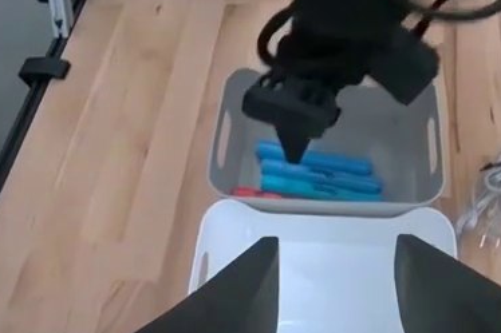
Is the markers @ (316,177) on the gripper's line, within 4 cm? nope
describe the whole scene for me A grey bin holding several blue markers and something red sits on a wooden table, with an empty-looking white tray in front of it. A black gripper-like mechanism hangs over the bin, and two dark fingers show at the bottom edge. Part of a pale cable is visible on the right.
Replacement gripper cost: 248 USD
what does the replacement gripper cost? The replacement gripper costs 248 USD.
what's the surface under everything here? A light wooden tabletop.
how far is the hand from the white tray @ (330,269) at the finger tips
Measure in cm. roughly 29.4 cm
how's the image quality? It's somewhat soft and low-res, with the black mechanism over the bin looking blurry.
